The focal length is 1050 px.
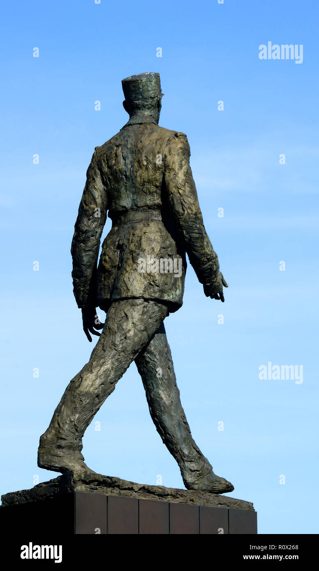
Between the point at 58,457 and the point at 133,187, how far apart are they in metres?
2.66

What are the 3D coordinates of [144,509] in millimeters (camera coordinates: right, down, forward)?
(-129, 1957, 9180)

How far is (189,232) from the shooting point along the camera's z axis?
9.91 meters

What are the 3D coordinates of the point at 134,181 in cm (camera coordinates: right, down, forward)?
(-24, -99, 1004)

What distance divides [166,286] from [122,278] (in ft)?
1.40

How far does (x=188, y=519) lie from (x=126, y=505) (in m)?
0.79

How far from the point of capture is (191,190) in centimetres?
988

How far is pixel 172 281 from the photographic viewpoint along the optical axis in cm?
1000

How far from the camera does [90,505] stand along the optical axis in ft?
28.8

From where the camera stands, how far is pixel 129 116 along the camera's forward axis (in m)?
10.6

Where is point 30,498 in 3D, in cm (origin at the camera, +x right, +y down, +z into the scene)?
(-117, 193, 949)

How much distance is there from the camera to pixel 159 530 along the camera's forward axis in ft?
30.3

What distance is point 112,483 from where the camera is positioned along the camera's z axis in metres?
9.10

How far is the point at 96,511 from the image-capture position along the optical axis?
347 inches

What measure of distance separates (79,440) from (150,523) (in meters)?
0.98

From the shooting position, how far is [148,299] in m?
9.84

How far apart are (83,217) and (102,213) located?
0.20 m

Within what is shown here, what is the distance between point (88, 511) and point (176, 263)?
2.58m
